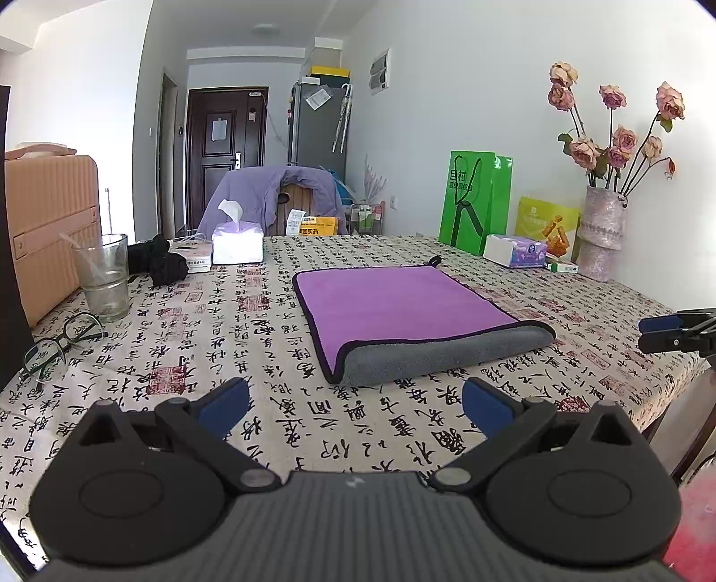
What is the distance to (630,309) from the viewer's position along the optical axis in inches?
21.42

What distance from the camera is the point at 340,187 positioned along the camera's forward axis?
2.70 meters

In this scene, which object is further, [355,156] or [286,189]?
[355,156]

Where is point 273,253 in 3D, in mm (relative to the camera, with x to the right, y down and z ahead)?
(-183, -100, 726)

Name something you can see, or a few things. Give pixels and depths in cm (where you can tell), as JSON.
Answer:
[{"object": "green bag", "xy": [475, 201], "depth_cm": 82.1}, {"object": "black cloth", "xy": [161, 263], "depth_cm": 49.6}, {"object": "glass", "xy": [103, 277]}, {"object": "tissue pack", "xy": [515, 254], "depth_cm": 71.8}, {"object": "grey underside", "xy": [440, 355], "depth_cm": 33.6}, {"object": "tissue box", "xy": [237, 241], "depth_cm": 61.4}]

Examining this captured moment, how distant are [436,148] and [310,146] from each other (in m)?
1.84

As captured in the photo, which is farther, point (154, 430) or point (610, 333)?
point (610, 333)

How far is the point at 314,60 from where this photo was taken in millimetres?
3293

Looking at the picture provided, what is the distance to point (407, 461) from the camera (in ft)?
0.73

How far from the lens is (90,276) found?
335 mm

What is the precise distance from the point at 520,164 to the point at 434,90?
835 mm

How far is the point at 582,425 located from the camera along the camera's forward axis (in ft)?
0.23

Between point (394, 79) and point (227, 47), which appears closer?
point (394, 79)

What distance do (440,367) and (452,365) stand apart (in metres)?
0.01

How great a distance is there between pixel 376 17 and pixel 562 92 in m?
2.55

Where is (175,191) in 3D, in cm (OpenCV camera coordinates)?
(-240.8, -142.0, 383.3)

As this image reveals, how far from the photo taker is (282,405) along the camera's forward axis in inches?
10.60

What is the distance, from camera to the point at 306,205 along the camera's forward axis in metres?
1.29
